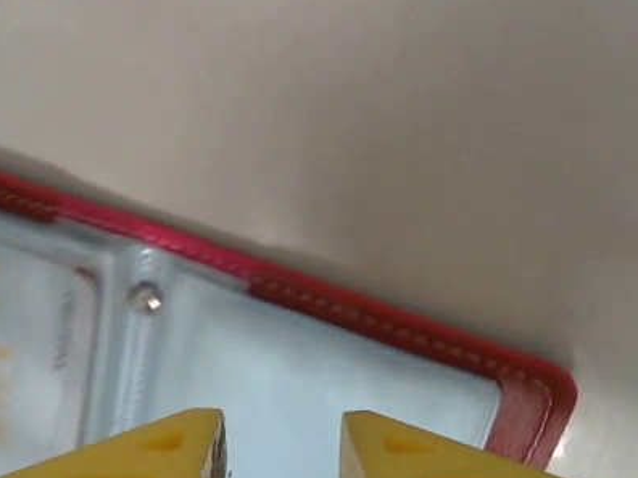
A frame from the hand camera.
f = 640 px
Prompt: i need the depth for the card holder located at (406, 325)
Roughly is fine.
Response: 12 centimetres.

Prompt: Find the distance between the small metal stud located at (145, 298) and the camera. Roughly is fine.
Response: 13 centimetres.

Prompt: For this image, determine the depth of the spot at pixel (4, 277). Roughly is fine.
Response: 12 centimetres.

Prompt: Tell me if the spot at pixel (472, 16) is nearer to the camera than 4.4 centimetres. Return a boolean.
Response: False

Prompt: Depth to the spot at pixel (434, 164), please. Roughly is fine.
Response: 11 centimetres.

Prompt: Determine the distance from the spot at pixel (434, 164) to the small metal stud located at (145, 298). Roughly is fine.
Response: 6 centimetres.

